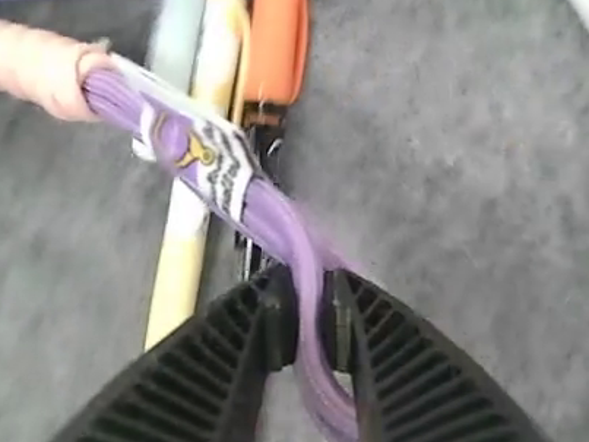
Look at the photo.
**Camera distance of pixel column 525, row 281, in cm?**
19 centimeters

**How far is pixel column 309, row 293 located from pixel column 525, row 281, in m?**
0.09 meters

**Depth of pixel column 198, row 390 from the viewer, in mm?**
97 millimeters

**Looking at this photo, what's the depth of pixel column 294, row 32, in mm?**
177 millimeters

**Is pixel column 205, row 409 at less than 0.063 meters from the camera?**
no

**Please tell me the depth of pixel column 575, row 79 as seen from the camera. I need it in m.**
0.19 meters

